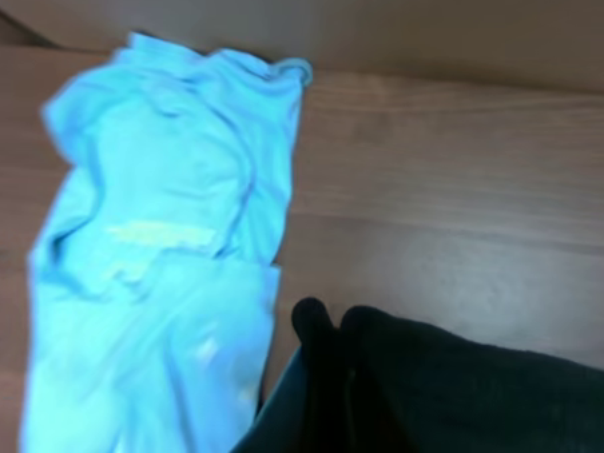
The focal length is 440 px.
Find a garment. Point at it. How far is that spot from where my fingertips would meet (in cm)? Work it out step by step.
Where the fingertips would meet: at (331, 367), depth ≈ 9.5 cm
Garment: at (171, 123), depth ≈ 46.9 cm
Forward = object depth - fingertip depth = 46.9 - 9.5 = 37.4 cm
Right of the fingertips ≈ -17.7 cm
Down from the fingertips ≈ -13.1 cm
Distance = sqrt(forward^2 + right^2 + down^2) = sqrt(37.4^2 + (-17.7)^2 + (-13.1)^2) = 43.4 cm
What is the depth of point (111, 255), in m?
0.45
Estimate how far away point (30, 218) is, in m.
0.48
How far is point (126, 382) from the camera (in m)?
0.39
